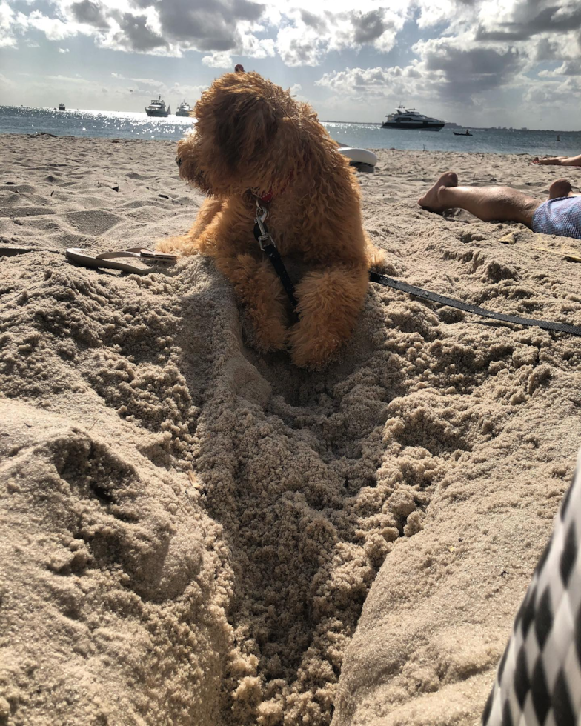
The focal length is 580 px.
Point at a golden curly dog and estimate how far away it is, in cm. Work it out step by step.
Pixel: (297, 217)
Opposite edges: (226, 75), (328, 357)
Apparent size = sqrt((328 - 226)^2 + (357 - 75)^2) = 300 px
True size: about 52.6 cm
Distance = focal length * true size / apparent size = 580 * 52.6 / 300 = 101.7 cm
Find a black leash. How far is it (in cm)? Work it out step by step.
Pixel: (273, 252)
Opposite edges: (257, 199), (296, 310)
Apparent size = sqrt((296 - 257)^2 + (310 - 199)^2) = 118 px
True size: about 21.1 cm
Distance = focal length * true size / apparent size = 580 * 21.1 / 118 = 103.7 cm
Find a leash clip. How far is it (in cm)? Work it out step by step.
Pixel: (261, 227)
Opposite edges: (258, 199), (264, 250)
Apparent size = sqrt((264 - 258)^2 + (250 - 199)^2) = 51 px
True size: about 9.3 cm
Distance = focal length * true size / apparent size = 580 * 9.3 / 51 = 105.8 cm
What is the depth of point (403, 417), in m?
0.835
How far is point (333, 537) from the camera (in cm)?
70.6
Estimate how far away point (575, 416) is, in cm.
77.2
